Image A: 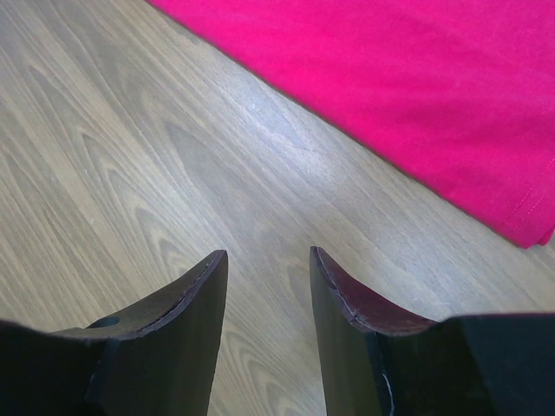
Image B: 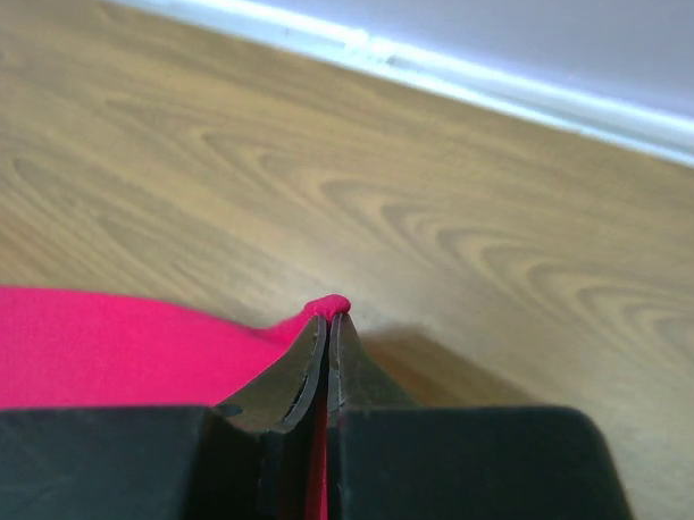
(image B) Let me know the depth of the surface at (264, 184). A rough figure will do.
241 millimetres.
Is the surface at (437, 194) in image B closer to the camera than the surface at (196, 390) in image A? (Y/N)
N.
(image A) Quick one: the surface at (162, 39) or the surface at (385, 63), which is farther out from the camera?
The surface at (162, 39).
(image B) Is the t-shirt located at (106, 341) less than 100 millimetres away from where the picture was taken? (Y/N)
N.
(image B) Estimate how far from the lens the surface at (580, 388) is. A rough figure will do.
164 millimetres.
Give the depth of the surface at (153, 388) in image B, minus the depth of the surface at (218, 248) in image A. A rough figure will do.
-42 millimetres.
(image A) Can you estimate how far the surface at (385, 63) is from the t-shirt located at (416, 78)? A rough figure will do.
24 millimetres.
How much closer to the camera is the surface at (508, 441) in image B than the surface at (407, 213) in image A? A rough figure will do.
205 millimetres.
